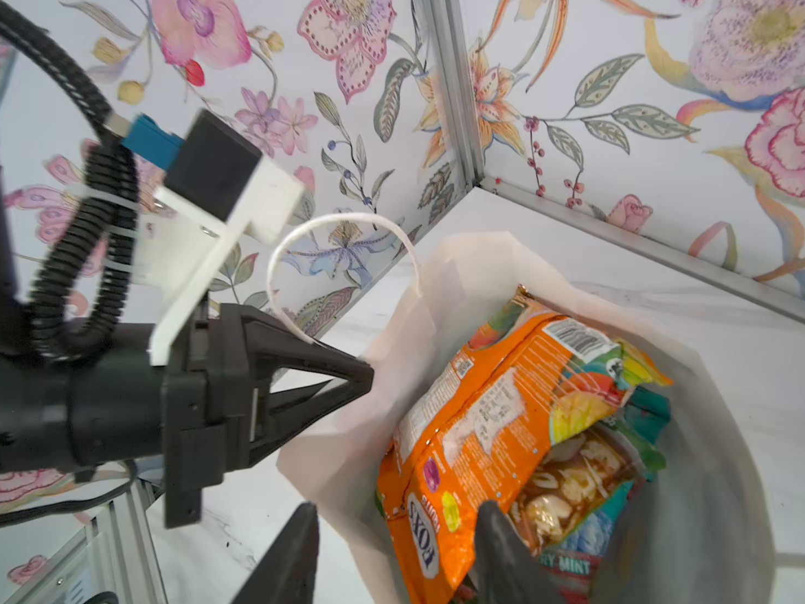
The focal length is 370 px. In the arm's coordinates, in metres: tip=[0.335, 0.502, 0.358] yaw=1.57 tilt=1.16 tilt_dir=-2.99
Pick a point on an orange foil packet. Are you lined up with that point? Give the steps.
Orange foil packet: pixel (540, 376)
Going straight down, the gripper lands at: (454, 563)
Offset right in the picture ≈ 0.053 m
Offset up in the picture ≈ 0.066 m
Picture right, in the arm's axes = (cos(yaw), sin(yaw)) = (cos(1.57), sin(1.57)) = (0.001, 1.000)
Picture up, in the arm's axes = (-sin(yaw), cos(yaw)) = (-1.000, 0.001)
Move = offset right × picture right + offset up × picture up = 0.053 × (0.001, 1.000) + 0.066 × (-1.000, 0.001) = (-0.066, 0.053) m
New position = tip + move = (0.335, 0.502) + (-0.066, 0.053) = (0.269, 0.555) m
Distance to move = √((-0.066)² + 0.053²) = 0.085 m
Lined up (within 0.02 m)? 0.085 ≥ 0.02, so no
